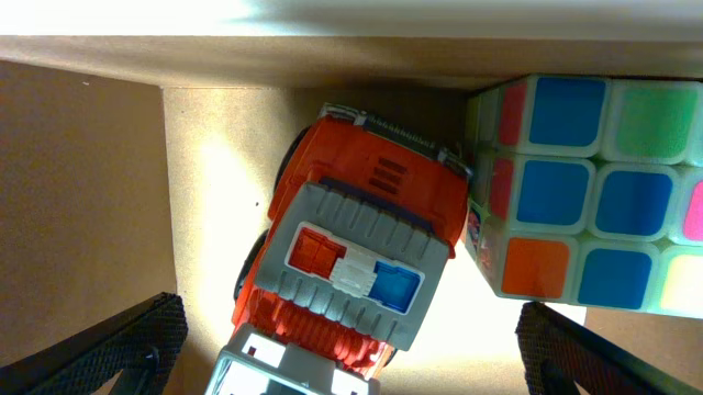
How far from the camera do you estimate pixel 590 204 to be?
0.265 feet

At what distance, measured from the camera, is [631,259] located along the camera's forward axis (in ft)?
0.270

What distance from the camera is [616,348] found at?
0.223ft

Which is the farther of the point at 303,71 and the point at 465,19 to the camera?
the point at 303,71

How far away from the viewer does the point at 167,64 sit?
0.267 feet

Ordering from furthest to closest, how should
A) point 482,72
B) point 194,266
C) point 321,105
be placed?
point 194,266, point 321,105, point 482,72

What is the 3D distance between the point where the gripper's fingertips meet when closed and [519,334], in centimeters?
4.7

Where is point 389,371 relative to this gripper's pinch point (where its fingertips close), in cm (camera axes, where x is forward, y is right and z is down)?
(6.7, 1.9, 4.5)

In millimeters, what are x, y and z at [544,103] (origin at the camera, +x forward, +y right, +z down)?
(78, 43, -20)

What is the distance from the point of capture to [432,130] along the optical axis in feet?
0.448

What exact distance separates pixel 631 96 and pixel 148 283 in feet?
0.538

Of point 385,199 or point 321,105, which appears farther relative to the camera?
point 321,105

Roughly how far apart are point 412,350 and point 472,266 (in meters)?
0.047

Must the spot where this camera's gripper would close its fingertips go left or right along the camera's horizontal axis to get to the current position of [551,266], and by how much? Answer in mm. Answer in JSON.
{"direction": "right", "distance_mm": 49}

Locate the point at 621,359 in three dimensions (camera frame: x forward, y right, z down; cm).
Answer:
(6.4, 4.9, 3.0)

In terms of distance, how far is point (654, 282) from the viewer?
0.083 m

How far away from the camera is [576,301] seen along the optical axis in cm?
8.6

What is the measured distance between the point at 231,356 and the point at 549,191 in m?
0.080

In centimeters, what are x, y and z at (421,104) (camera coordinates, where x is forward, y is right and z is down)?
(13.5, 2.8, -3.5)

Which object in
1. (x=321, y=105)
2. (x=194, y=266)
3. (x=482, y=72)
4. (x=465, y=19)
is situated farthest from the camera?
(x=194, y=266)

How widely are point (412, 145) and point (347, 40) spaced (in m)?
0.051

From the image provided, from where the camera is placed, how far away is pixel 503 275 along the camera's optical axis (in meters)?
0.086

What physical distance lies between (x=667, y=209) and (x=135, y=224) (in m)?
0.161

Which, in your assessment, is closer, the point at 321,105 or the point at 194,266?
the point at 321,105

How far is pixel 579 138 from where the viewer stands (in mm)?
78

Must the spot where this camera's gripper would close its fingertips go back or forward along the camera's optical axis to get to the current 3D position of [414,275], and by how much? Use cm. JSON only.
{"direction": "back", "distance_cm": 1.7}

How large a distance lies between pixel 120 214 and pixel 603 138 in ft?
0.475
